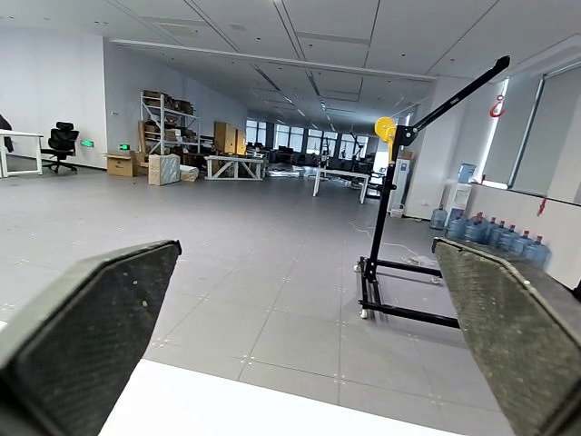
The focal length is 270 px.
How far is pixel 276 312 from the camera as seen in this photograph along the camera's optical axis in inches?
76.49

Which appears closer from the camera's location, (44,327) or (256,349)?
(44,327)

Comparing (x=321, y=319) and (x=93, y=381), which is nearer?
(x=93, y=381)

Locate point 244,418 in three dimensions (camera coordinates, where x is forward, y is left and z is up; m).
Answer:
(0.397, 0.079, -0.267)

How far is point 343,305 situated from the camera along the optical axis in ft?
7.039

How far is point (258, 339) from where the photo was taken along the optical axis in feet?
5.459

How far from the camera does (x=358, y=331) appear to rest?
6.100 feet

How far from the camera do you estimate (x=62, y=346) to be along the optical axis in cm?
5.8

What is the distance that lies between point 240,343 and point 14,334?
5.607 feet

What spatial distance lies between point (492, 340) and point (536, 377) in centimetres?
1.3

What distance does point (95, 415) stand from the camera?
0.067 m

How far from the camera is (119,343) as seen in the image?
73 mm

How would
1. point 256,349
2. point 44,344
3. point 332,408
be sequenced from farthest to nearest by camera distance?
point 256,349 → point 332,408 → point 44,344

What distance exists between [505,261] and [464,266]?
0.014 metres

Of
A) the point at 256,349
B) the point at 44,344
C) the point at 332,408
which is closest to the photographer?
the point at 44,344

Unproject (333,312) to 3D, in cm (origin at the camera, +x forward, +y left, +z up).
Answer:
(204.4, -25.6, -59.3)

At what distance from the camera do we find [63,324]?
0.057 m

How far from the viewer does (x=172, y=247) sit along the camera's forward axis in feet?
0.313

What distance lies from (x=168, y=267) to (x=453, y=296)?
96 millimetres

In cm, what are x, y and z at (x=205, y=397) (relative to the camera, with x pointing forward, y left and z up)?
(41.9, 14.2, -25.1)

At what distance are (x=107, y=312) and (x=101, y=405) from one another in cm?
2.4

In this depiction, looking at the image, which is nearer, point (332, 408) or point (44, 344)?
point (44, 344)

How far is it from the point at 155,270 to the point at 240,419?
0.402 meters
